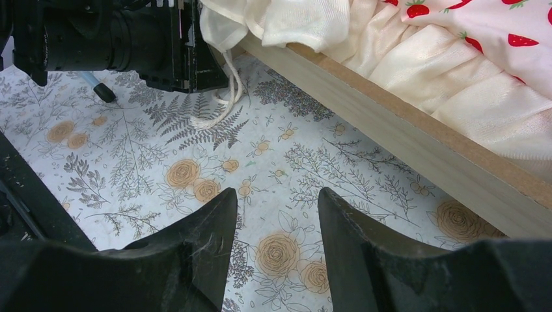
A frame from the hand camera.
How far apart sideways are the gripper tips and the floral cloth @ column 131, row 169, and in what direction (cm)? 17.8 centimeters to the left
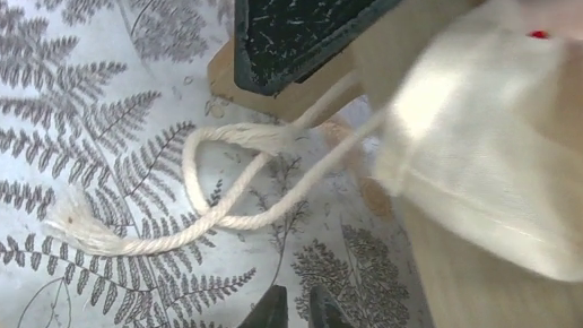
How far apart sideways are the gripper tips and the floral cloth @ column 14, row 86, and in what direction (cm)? 9.9 centimeters to the left
